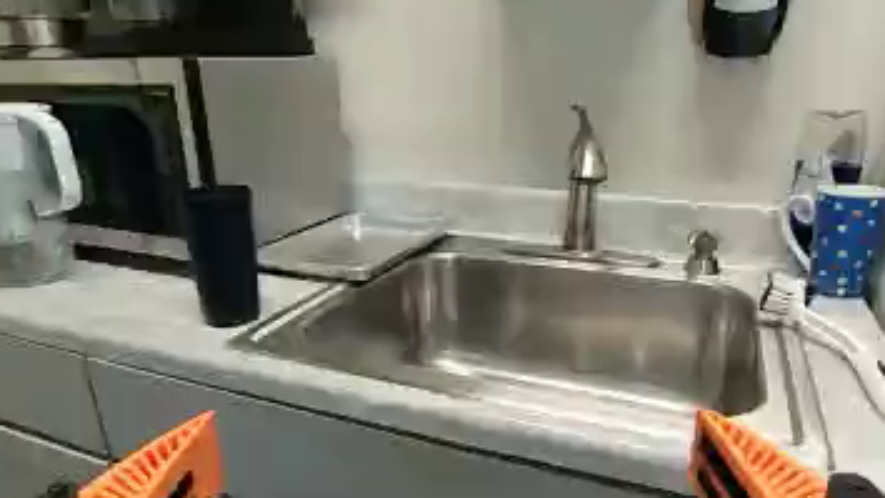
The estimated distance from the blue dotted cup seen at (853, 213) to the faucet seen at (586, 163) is 374mm.
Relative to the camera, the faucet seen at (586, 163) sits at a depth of 957mm.
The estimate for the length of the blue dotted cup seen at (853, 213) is 145mm.
